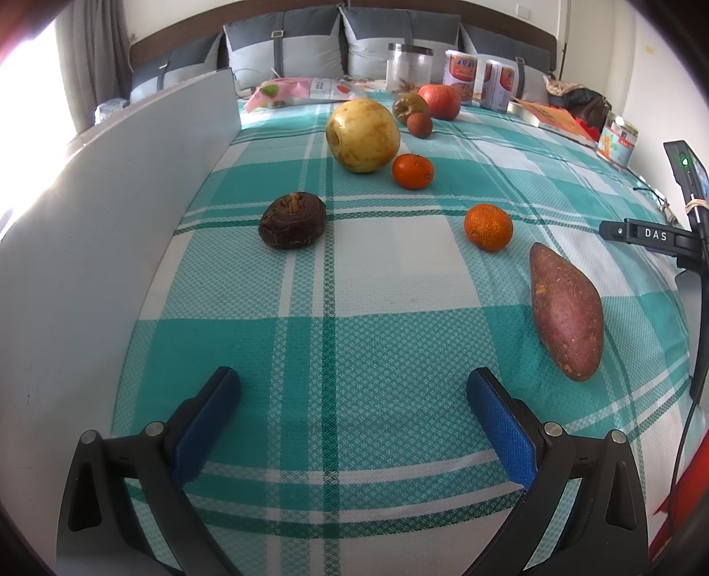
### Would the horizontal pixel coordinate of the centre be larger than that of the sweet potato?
No

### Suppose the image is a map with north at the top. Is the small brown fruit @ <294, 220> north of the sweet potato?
Yes

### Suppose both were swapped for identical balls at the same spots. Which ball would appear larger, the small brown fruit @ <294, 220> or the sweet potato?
The sweet potato

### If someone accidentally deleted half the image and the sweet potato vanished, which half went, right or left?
Right

